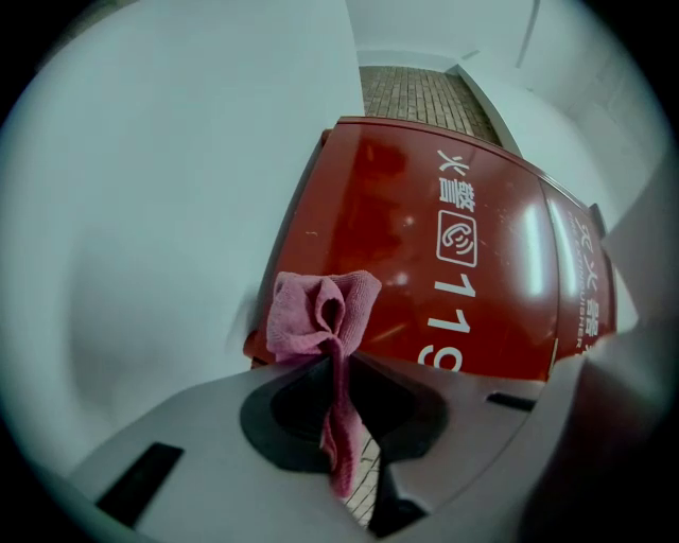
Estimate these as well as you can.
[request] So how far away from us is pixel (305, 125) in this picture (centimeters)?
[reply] Around 14.7 cm.
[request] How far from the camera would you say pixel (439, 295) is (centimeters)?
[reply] Depth: 10.8 cm.
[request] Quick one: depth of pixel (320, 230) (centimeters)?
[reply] 13.8 cm, roughly.
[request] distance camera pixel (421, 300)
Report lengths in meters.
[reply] Roughly 0.110 m.
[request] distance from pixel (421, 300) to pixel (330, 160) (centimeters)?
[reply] It's about 16.7 cm.
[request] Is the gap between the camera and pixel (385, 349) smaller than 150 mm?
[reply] Yes
